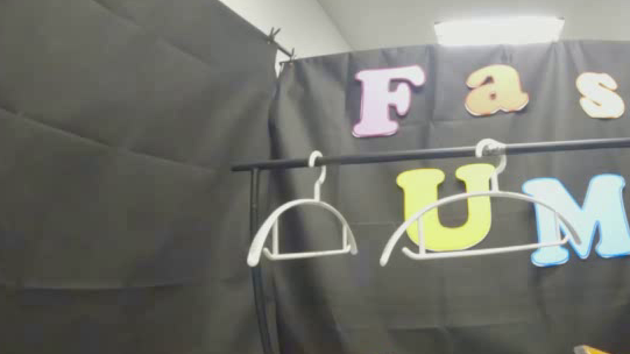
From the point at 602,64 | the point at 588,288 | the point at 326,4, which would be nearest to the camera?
the point at 588,288

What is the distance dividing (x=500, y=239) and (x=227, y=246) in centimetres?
88.5

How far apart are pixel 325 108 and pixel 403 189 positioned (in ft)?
1.593

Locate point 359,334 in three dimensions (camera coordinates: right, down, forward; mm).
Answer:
(100, 562, 1089)

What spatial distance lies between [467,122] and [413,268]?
59.4 cm

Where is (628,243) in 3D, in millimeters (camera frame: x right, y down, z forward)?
(918, 251, 811)

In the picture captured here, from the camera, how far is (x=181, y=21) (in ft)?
3.746

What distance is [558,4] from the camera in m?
1.958

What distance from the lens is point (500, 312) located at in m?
0.931

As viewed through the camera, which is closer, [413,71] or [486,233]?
[486,233]

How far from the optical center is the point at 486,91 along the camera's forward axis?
3.927ft

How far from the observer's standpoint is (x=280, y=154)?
1417mm

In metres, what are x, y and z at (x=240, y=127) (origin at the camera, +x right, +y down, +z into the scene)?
(-0.289, -0.200, 1.376)

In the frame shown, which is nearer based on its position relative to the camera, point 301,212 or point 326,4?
point 301,212

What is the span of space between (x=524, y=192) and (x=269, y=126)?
1.021 m

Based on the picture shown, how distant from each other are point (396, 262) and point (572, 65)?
107.0 cm

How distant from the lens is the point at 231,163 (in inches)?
51.40

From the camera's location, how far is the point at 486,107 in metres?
1.181

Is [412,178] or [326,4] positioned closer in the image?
[412,178]

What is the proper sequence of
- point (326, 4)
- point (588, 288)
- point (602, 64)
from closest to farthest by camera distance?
point (588, 288) < point (602, 64) < point (326, 4)

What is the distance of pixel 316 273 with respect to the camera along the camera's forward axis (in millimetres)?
1208

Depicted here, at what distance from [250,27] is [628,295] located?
5.943 ft

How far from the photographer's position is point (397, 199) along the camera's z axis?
1.189 m
